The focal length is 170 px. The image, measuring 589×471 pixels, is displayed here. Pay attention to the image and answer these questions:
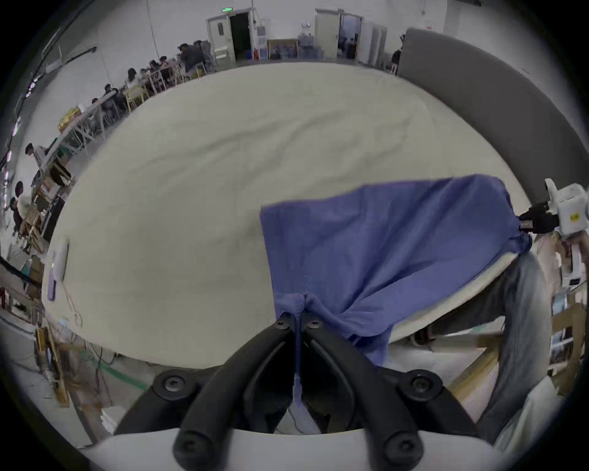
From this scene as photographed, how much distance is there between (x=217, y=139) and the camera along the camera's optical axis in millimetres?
295

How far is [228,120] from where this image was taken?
0.337 meters

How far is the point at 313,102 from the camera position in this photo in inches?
14.83

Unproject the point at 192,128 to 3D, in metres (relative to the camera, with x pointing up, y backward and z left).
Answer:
(0.269, -0.333, 0.256)

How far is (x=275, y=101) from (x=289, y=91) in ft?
0.263

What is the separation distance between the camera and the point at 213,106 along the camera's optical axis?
39.9 centimetres

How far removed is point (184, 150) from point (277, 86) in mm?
378

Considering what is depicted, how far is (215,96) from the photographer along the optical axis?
1.419 ft

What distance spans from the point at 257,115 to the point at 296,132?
12.9cm

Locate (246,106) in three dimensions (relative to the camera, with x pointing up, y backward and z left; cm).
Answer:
(35.0, -37.4, 13.1)

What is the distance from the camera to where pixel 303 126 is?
30.9cm

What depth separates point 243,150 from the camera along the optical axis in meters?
0.276

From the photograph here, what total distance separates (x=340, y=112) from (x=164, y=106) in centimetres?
70.3

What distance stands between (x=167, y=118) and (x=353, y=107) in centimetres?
59.9

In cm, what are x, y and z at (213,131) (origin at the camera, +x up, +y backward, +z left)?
(23.0, -31.3, 17.7)

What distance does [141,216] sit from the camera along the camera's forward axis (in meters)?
0.229

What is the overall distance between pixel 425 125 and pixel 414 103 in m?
0.198

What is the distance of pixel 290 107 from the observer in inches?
14.11

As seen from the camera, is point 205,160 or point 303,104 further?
point 303,104
